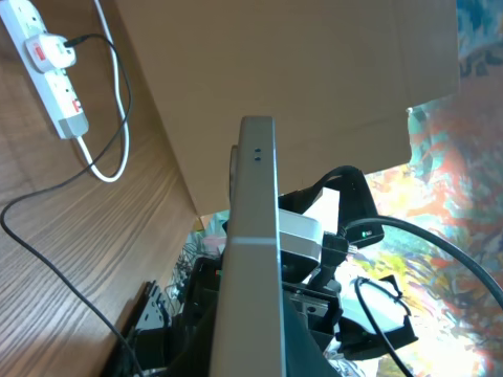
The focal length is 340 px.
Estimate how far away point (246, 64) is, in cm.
88.1
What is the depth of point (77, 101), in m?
0.551
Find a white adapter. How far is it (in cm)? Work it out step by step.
Position in the image: (46, 63)
Endpoints: (28, 74), (73, 51)
Span in pixels = √((73 − 28)² + (74 − 51)²) = 51 px
Physical span ≈ 7.2 cm
Distance = focal length × physical span / span in pixels = 340 × 7.2 / 51 = 48.0 cm
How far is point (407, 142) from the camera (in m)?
0.956
